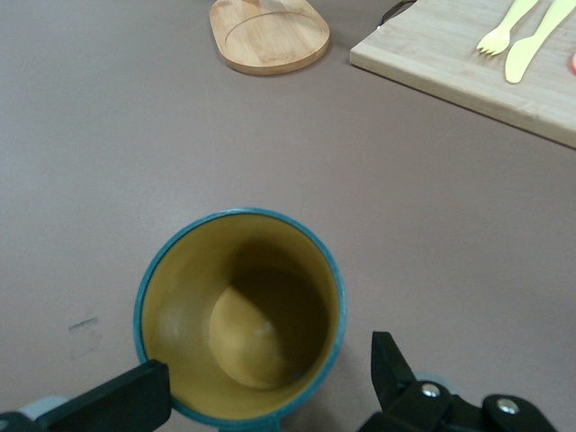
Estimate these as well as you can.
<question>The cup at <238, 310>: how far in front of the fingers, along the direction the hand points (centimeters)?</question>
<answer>4.6</answer>
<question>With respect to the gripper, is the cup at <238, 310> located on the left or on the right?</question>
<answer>left</answer>
